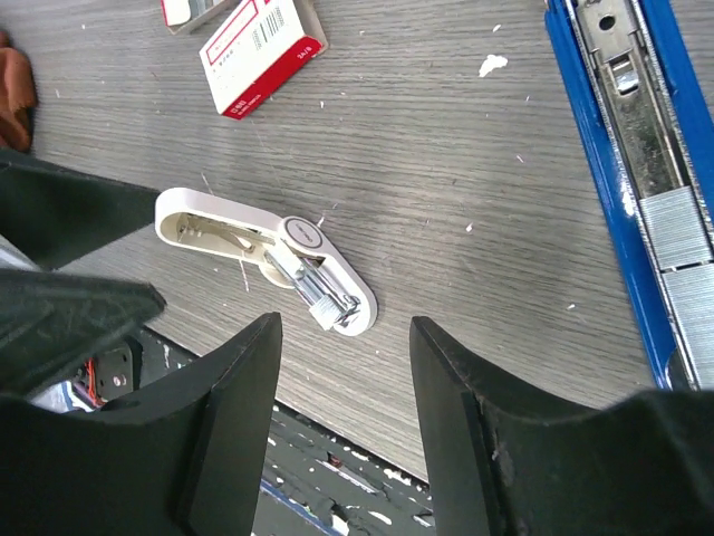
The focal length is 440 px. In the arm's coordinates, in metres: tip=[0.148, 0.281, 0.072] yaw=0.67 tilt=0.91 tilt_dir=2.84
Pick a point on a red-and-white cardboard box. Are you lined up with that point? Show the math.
Red-and-white cardboard box: at (269, 38)
Spot straight below the gripper: (426, 294)
Error right in the image: about -0.071 m
Error up in the image: about 0.117 m
Image right, in the arm's axes = (cos(yaw), sin(yaw)) = (cos(0.67), sin(0.67)) = (0.784, 0.621)
Image up, in the arm's axes = (-sin(yaw), cos(yaw)) = (-0.621, 0.784)
Move = error right * image right + error up * image up = -0.071 * (0.784, 0.621) + 0.117 * (-0.621, 0.784) = (-0.128, 0.048) m
Goal = tip + move = (0.148, 0.281) + (-0.128, 0.048) = (0.020, 0.329) m
Length of the move = sqrt((-0.128)^2 + 0.048^2) = 0.137 m
Lined up (within 0.02 m)? 0.137 >= 0.02, so no
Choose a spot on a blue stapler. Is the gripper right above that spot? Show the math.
Blue stapler: at (640, 112)
Spot straight below the gripper: (426, 294)
Error right in the image: about 0.079 m
Error up in the image: about 0.065 m
Image right, in the arm's axes = (cos(yaw), sin(yaw)) = (cos(0.67), sin(0.67)) = (0.784, 0.621)
Image up, in the arm's axes = (-sin(yaw), cos(yaw)) = (-0.621, 0.784)
Move = error right * image right + error up * image up = 0.079 * (0.784, 0.621) + 0.065 * (-0.621, 0.784) = (0.022, 0.100) m
Goal = tip + move = (0.148, 0.281) + (0.022, 0.100) = (0.170, 0.381) m
Length of the move = sqrt(0.022^2 + 0.100^2) = 0.102 m
Lined up (within 0.02 m)? 0.102 >= 0.02, so no
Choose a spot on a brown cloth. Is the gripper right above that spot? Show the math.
Brown cloth: at (18, 97)
Spot straight below the gripper: (426, 294)
Error right in the image: about -0.374 m
Error up in the image: about 0.132 m
Image right, in the arm's axes = (cos(yaw), sin(yaw)) = (cos(0.67), sin(0.67)) = (0.784, 0.621)
Image up, in the arm's axes = (-sin(yaw), cos(yaw)) = (-0.621, 0.784)
Move = error right * image right + error up * image up = -0.374 * (0.784, 0.621) + 0.132 * (-0.621, 0.784) = (-0.375, -0.129) m
Goal = tip + move = (0.148, 0.281) + (-0.375, -0.129) = (-0.227, 0.152) m
Length of the move = sqrt((-0.375)^2 + (-0.129)^2) = 0.397 m
Lined up (within 0.02 m)? 0.397 >= 0.02, so no
